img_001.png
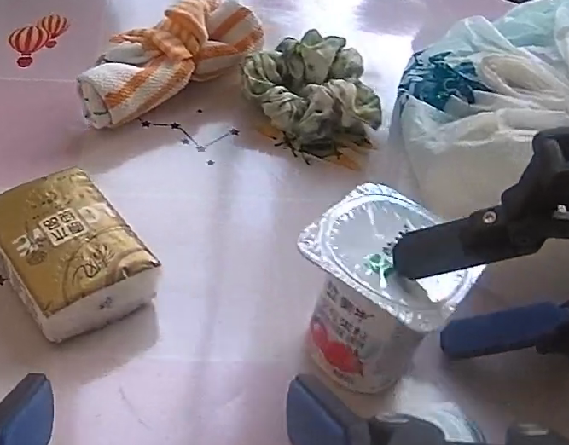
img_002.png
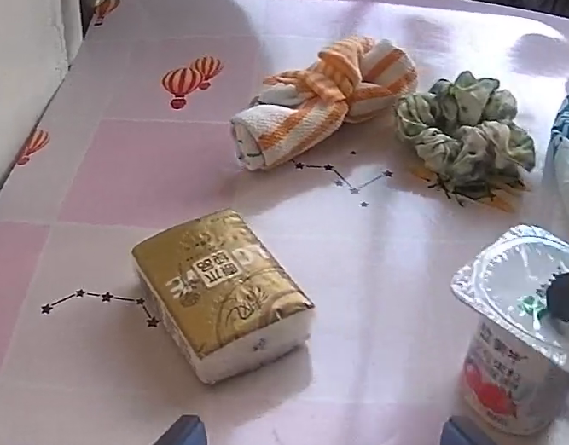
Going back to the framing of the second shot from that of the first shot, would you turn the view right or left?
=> left
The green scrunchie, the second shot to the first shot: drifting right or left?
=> left
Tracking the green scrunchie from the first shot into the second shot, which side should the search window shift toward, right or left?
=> right
